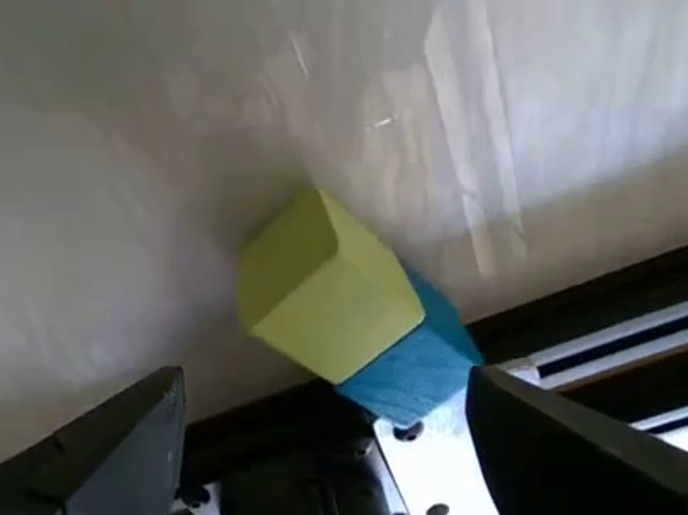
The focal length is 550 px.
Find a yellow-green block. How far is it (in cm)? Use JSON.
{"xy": [331, 283], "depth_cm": 11.6}
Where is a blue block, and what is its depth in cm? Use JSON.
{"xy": [421, 366], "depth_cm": 13.9}
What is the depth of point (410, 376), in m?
0.141
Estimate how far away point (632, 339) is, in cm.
16.2
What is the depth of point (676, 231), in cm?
15.6
